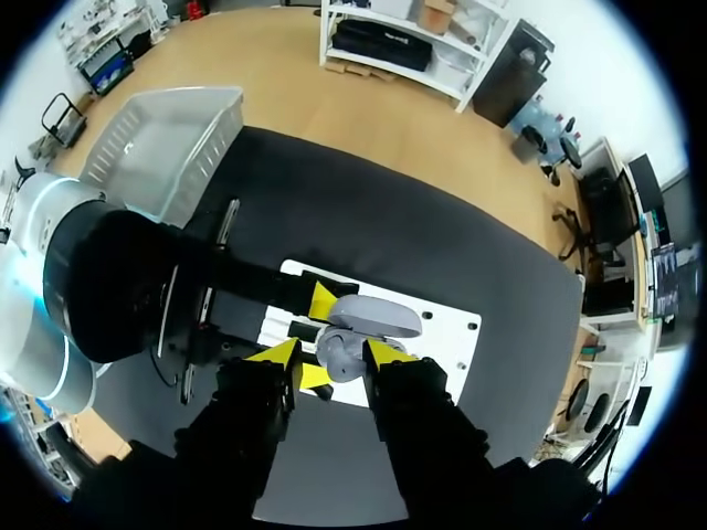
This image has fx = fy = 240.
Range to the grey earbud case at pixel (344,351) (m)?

The grey earbud case at pixel (344,351) lies at roughly 0.11 m from the camera.

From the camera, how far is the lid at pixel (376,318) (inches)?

Seen from the camera, the lid at pixel (376,318) lies at a depth of 4 in.

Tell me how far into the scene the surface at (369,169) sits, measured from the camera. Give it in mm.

The estimated depth of the surface at (369,169) from the camera is 342 mm.

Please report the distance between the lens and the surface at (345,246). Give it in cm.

The camera is separated from the surface at (345,246) by 31 cm.

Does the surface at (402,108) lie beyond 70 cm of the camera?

Yes

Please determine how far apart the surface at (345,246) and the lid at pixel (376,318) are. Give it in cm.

The distance separating the surface at (345,246) and the lid at pixel (376,318) is roughly 21 cm.

